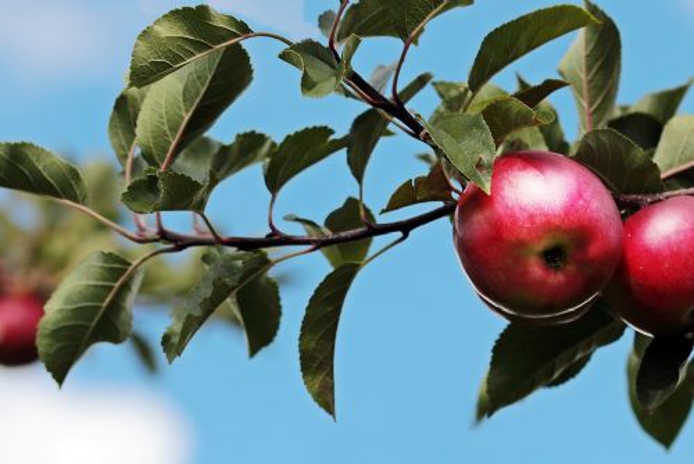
Q: Quick one: is the pale green leaf underside located at (88,311) under 3 cm wide? (yes/no)
A: no
Q: Quick one: is the apple located at (539,238) under 20 cm wide? (yes/no)
A: yes
Q: Which sits in front relative to the camera, the apple located at (539,238) or the pale green leaf underside located at (88,311)?
A: apple
Q: Estimate depth: the leaf located at (324,335). (in cm) Number only.
A: 72.6
